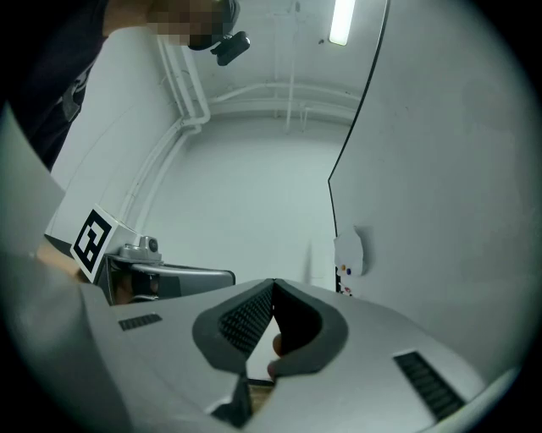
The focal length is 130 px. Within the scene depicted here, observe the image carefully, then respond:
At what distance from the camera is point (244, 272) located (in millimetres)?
1041

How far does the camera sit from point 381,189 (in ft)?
1.09

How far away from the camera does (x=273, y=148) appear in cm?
163.8

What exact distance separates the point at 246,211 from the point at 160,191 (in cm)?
116.6

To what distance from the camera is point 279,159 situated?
5.098 feet

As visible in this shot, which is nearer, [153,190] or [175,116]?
[153,190]

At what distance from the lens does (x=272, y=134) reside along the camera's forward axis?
1781mm

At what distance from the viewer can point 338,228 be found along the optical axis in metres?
0.67

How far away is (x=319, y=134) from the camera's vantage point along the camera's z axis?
5.939 feet

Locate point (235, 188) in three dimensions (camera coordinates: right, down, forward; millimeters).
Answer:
(-400, -307, 1376)

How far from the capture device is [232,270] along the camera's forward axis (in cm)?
104.8

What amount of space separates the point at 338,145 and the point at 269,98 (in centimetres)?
128.7

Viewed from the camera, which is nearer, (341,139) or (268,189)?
(268,189)

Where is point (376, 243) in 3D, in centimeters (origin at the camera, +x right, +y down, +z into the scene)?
(34.8, 9.1, 34.9)

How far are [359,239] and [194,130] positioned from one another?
223.4 centimetres

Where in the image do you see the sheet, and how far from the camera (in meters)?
(349, 254), 0.508 meters

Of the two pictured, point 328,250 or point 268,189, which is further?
point 268,189

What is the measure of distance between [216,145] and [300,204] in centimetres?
151.9
